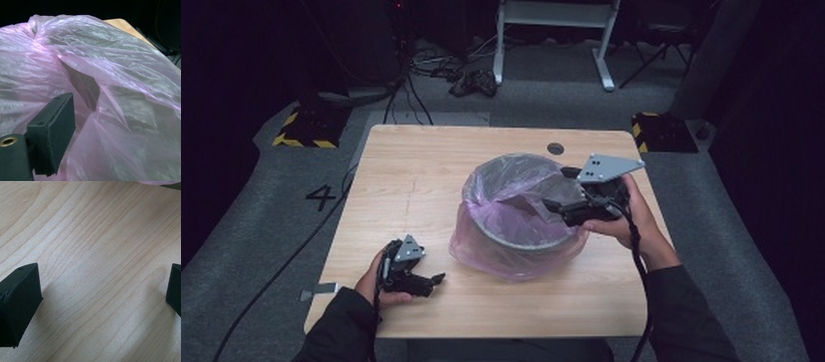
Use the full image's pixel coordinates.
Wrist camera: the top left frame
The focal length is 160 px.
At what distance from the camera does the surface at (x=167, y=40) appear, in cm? 152.3 cm from the camera.
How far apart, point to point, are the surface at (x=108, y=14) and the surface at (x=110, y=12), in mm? Estimated: 27 mm.
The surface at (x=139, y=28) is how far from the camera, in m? The depth is 1.618 m.
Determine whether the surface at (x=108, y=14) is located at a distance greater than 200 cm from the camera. No
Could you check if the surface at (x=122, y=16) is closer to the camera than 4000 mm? Yes
